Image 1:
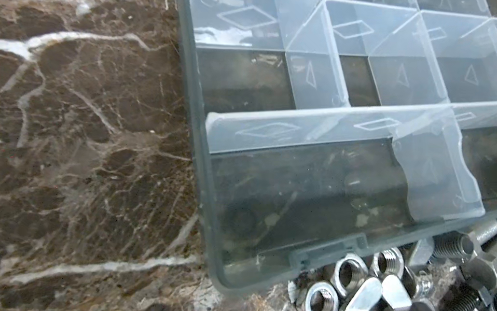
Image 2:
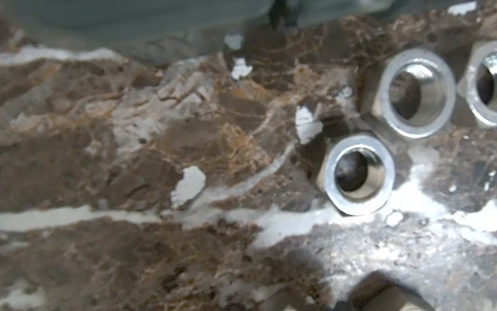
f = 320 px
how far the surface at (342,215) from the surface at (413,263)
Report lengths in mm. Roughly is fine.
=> About 33 mm
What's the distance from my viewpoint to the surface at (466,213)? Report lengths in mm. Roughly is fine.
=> About 101 mm
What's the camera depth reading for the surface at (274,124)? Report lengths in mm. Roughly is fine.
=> About 98 mm
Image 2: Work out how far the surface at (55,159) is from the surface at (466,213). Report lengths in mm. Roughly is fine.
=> About 127 mm
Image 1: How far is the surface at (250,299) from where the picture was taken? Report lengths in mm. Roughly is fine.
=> About 183 mm
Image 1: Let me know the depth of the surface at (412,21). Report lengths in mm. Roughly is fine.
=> About 201 mm
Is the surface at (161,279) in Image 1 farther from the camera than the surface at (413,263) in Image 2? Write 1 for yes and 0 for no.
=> 1
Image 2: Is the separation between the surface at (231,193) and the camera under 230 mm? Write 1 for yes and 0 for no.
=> 1
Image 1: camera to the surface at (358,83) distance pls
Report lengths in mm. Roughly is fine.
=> About 240 mm
